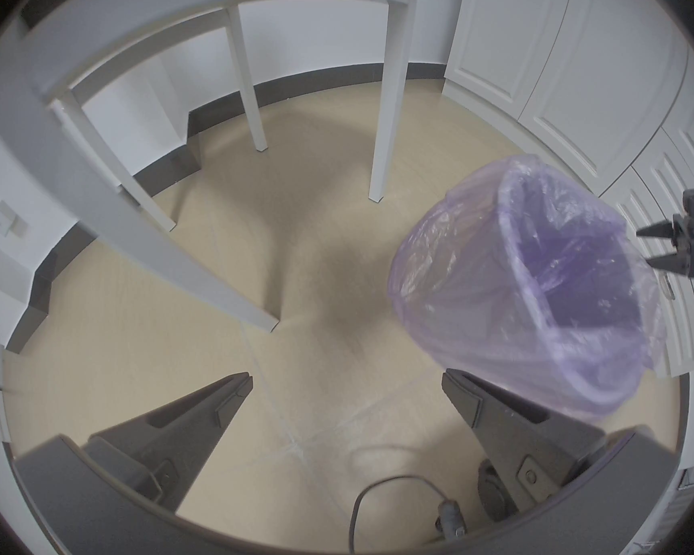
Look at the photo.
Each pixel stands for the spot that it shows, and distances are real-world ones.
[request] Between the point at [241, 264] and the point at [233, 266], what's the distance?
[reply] About 1.6 cm
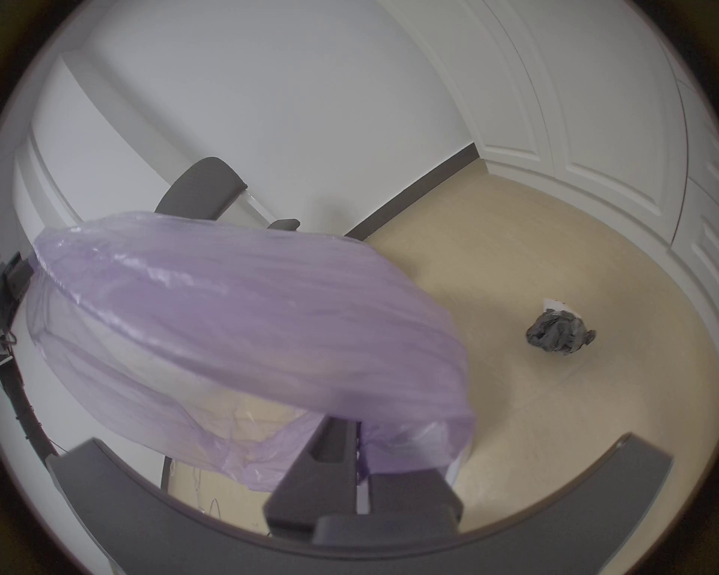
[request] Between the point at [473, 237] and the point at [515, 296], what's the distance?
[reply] About 27.8 cm
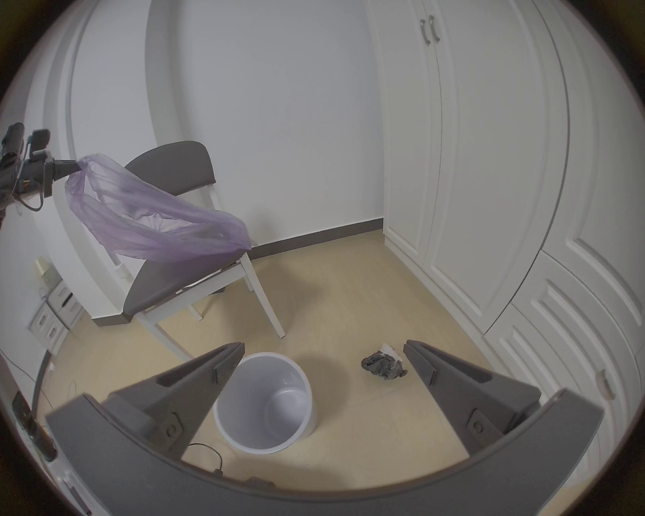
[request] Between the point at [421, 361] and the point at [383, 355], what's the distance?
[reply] About 43.2 cm
